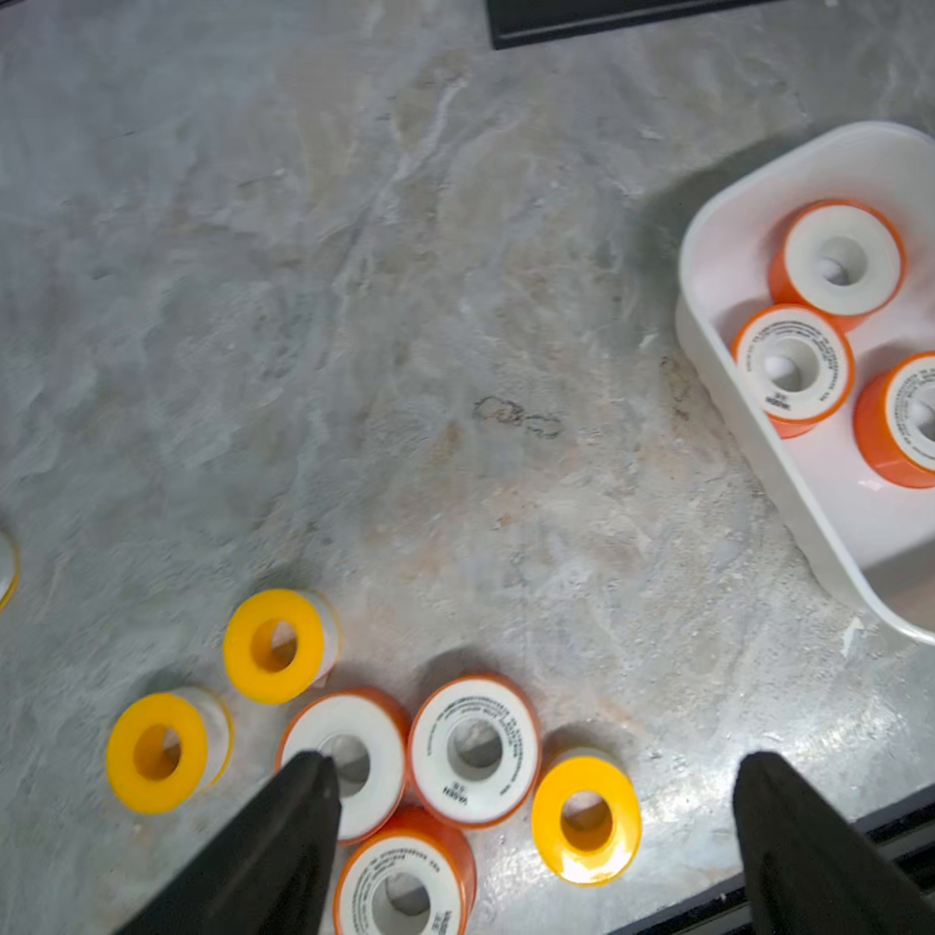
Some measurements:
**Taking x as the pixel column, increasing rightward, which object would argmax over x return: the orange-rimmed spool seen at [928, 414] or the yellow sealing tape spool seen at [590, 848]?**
the orange-rimmed spool

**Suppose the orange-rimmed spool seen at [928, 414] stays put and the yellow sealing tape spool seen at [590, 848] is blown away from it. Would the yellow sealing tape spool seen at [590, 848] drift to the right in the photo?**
no

